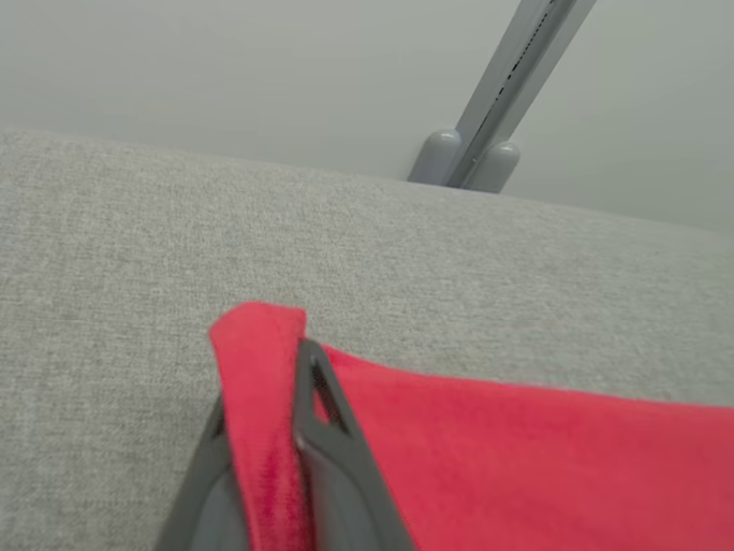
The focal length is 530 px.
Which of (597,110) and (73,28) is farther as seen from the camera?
(597,110)

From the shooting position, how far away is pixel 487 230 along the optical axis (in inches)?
10.35

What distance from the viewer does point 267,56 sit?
501 millimetres

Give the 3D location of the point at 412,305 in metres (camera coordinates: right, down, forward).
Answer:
(0.017, 0.011, 0.198)

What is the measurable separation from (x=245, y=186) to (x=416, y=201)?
8.6 cm

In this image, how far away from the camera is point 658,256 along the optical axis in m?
0.304

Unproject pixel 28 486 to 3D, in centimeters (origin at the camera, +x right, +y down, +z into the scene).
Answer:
(-7.6, 4.7, 10.5)

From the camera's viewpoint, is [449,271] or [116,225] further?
[449,271]

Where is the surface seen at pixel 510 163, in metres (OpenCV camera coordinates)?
(0.163, -0.127, 0.640)

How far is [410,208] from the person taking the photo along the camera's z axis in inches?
10.01

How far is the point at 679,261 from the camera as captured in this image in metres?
0.309

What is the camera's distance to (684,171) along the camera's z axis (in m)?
0.702

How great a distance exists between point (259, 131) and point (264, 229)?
379 millimetres

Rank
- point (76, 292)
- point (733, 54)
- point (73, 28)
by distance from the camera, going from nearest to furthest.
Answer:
point (76, 292)
point (73, 28)
point (733, 54)

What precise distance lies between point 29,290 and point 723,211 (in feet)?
2.811

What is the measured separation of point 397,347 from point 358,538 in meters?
0.115

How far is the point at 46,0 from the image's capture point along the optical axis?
1.385 feet

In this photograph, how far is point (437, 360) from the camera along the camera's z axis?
180 millimetres

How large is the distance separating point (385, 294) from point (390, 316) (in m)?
0.011

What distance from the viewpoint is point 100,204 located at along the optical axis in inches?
7.17

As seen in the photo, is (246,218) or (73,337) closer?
(73,337)

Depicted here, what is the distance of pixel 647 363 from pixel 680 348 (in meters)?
0.030

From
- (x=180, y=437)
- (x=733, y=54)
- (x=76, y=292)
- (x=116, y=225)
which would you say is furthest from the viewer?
(x=733, y=54)
